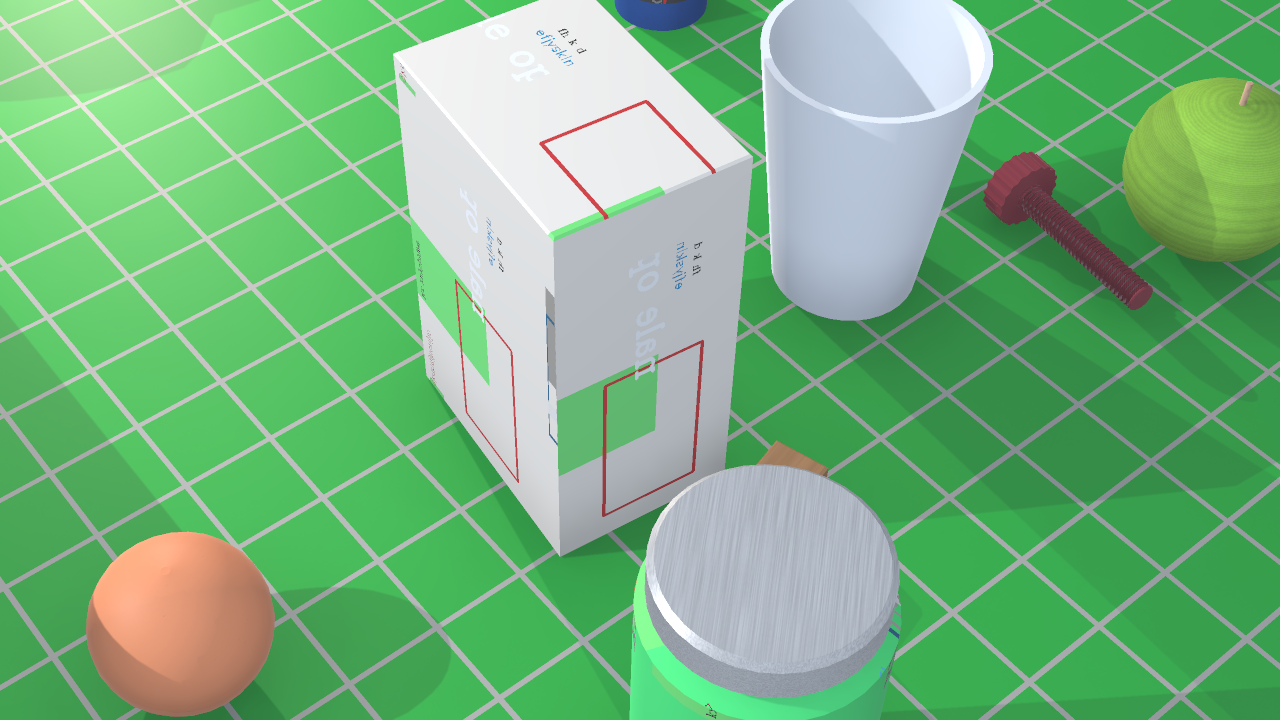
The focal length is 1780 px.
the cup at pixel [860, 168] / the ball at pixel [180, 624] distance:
0.271 m.
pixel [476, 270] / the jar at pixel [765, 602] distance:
0.176 m.
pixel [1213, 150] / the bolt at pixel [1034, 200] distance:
0.072 m.
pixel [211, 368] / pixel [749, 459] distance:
0.202 m.
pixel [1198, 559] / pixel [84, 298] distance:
0.422 m.
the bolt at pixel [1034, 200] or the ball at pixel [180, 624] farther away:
The bolt.
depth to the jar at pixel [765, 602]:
0.432 m.
